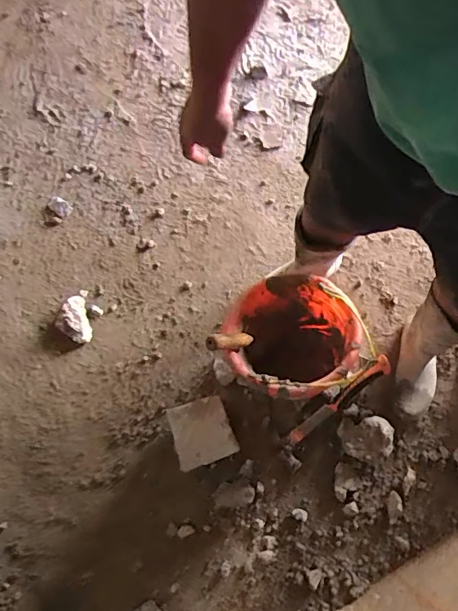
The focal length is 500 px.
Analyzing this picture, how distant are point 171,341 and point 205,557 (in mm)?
515

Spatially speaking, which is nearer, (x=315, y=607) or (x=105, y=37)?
(x=315, y=607)

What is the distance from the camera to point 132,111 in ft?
4.708

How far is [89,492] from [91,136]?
3.057ft

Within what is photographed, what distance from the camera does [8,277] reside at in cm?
136.5

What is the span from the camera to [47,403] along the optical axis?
4.177 feet

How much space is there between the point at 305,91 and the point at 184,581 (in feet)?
4.251

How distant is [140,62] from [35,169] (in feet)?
1.386

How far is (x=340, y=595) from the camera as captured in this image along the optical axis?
3.477 ft

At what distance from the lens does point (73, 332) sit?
128.4 centimetres

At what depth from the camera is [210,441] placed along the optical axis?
3.509 ft

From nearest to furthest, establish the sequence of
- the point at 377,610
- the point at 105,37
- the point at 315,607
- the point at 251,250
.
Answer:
1. the point at 377,610
2. the point at 315,607
3. the point at 251,250
4. the point at 105,37

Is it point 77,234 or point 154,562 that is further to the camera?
point 77,234

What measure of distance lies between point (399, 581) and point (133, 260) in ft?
3.238

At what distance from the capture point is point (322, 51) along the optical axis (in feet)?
4.730

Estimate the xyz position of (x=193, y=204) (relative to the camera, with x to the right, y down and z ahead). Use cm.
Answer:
(-8.8, -26.2, 133.9)

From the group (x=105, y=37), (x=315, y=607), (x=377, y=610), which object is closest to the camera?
(x=377, y=610)

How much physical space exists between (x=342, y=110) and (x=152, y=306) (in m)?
0.785

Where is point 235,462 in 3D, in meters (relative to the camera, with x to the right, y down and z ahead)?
(0.018, 0.374, 1.163)

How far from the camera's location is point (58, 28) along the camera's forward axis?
1.540 m

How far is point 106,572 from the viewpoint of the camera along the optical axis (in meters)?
1.132

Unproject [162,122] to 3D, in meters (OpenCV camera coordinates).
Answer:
(-0.177, -0.501, 1.429)

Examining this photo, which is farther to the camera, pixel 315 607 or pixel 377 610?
pixel 315 607
